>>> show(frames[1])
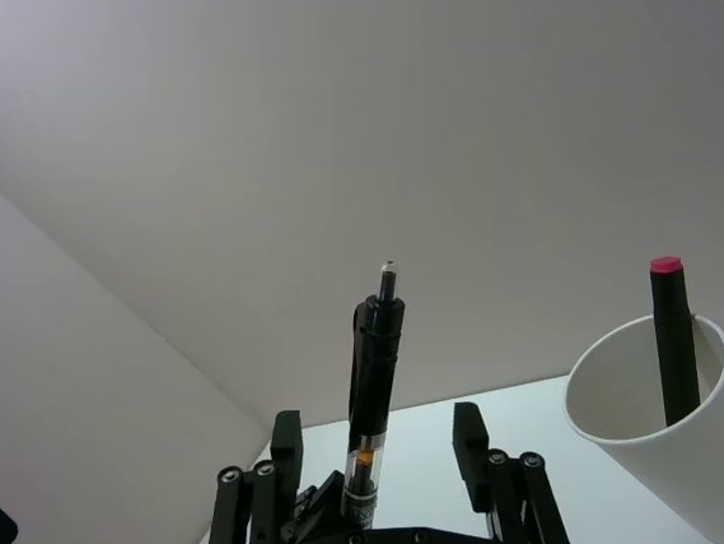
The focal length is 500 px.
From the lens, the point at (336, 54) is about 0.359m away.
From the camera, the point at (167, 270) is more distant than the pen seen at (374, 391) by 0.554m.
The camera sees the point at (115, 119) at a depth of 0.523m.
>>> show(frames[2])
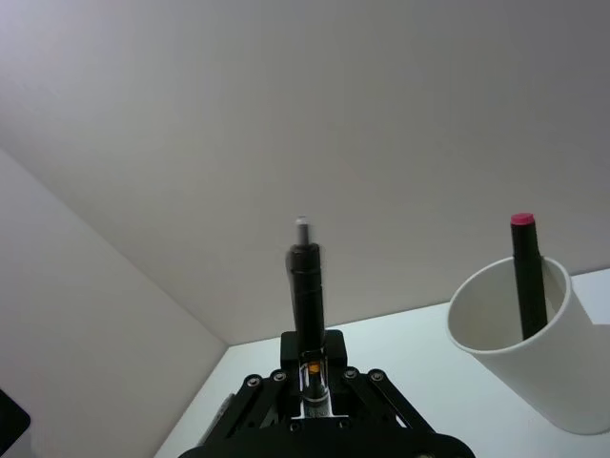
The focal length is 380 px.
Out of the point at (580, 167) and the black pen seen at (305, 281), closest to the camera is the black pen seen at (305, 281).
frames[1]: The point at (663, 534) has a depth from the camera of 0.308m.
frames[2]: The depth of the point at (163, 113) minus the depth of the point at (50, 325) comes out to -0.192m.
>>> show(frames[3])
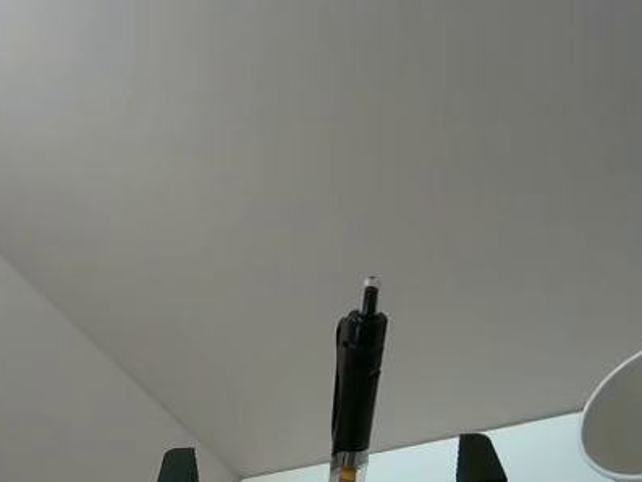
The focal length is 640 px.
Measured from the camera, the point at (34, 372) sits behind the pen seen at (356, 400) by 0.601m.
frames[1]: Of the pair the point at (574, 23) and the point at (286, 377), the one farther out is the point at (286, 377).
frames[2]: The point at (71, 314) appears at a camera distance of 0.691m.
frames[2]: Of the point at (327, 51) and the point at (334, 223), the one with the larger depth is the point at (334, 223).
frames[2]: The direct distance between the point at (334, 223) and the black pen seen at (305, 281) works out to 0.333m.
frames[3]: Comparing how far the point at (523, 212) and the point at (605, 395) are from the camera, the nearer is the point at (605, 395).
